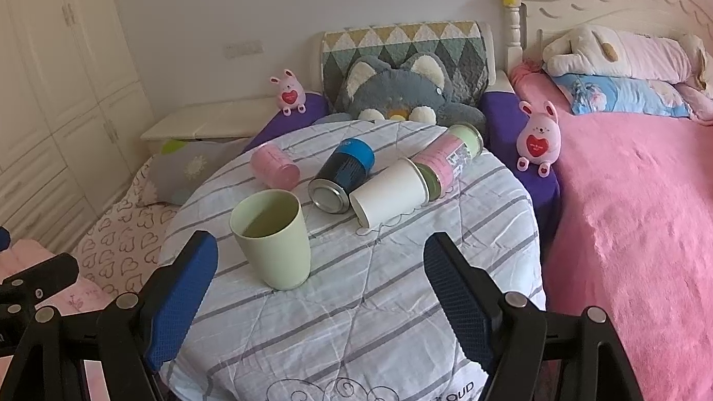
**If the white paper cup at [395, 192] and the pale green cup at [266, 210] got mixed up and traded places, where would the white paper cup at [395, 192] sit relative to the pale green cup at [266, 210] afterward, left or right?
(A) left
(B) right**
(A) left

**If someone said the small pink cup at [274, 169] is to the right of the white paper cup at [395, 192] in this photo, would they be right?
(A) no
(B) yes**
(A) no

